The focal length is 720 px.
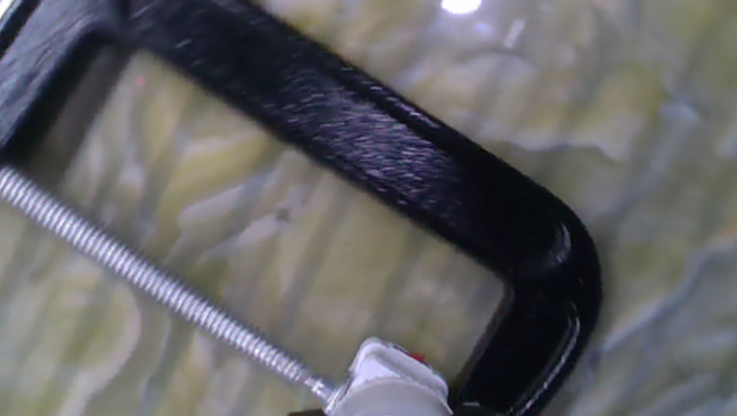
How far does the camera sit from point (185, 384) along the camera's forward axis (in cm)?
33.2

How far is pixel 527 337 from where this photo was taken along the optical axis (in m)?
0.32

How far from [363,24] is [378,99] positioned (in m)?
0.04

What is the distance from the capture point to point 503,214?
0.32 m

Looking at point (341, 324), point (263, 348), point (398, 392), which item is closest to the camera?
point (398, 392)

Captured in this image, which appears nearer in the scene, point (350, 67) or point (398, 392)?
point (398, 392)

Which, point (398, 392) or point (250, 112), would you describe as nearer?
point (398, 392)

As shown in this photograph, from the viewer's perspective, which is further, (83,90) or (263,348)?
(83,90)

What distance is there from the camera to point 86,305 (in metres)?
0.33

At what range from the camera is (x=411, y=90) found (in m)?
0.33

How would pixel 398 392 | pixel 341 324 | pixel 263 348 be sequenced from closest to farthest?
pixel 398 392 < pixel 263 348 < pixel 341 324

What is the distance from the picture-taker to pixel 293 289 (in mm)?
333

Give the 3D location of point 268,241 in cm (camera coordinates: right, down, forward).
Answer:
(-4.6, 1.5, 33.3)

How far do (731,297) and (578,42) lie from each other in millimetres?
139

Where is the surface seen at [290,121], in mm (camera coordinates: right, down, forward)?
(-34, -38, 320)

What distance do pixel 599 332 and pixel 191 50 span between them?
22.5 centimetres

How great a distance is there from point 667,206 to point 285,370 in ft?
0.62

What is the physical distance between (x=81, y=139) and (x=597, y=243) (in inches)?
9.50

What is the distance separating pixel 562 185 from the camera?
1.087 feet

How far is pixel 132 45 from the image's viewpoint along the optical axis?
33.5 centimetres

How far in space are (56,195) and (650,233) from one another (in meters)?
0.27

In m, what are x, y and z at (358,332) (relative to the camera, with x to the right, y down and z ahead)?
(-0.004, 0.058, 0.332)

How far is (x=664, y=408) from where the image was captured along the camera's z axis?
0.33 meters
